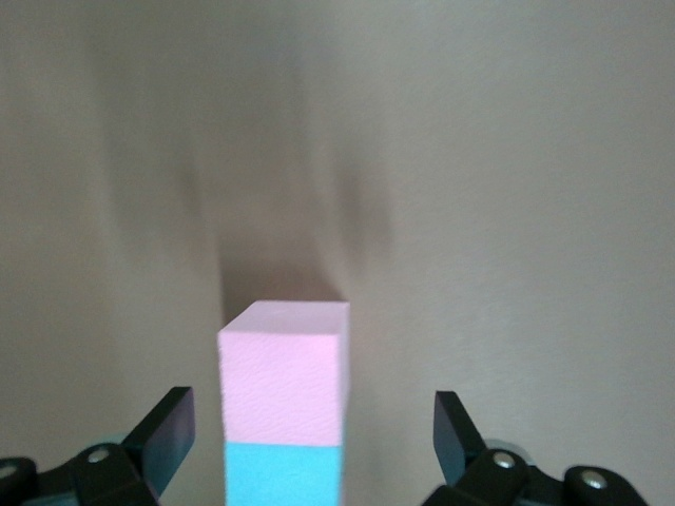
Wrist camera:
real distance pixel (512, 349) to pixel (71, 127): 12.1 inches
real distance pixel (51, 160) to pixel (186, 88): 3.9 inches
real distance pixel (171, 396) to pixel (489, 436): 8.4 inches
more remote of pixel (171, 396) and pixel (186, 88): Pixel (186, 88)
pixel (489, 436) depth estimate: 10.5 inches
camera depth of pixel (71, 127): 9.9 inches
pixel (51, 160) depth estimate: 10.1 inches
